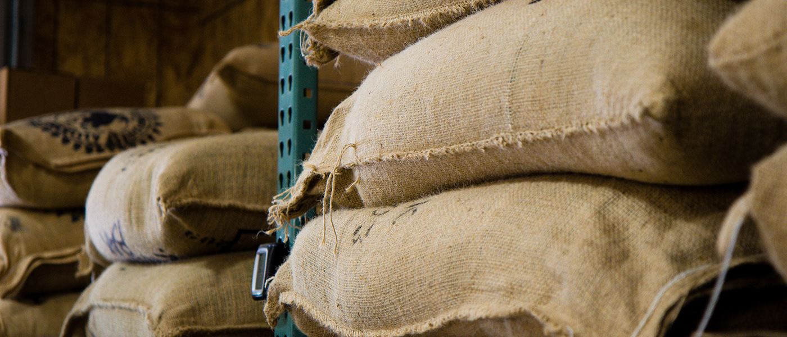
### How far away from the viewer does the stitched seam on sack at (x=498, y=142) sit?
1.45 meters

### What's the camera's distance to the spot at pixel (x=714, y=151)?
1.25 meters

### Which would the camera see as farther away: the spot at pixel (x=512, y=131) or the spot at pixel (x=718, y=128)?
the spot at pixel (x=512, y=131)

